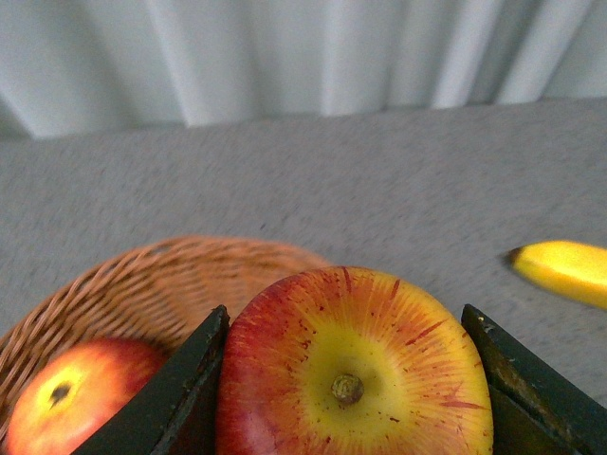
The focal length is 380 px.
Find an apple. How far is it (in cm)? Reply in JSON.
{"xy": [346, 360], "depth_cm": 8.3}
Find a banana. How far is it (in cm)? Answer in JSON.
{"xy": [567, 267], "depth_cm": 25.0}
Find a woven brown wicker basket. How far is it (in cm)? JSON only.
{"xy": [150, 294], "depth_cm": 22.1}
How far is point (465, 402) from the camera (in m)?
0.07
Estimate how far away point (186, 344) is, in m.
0.08
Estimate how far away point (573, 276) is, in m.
0.25
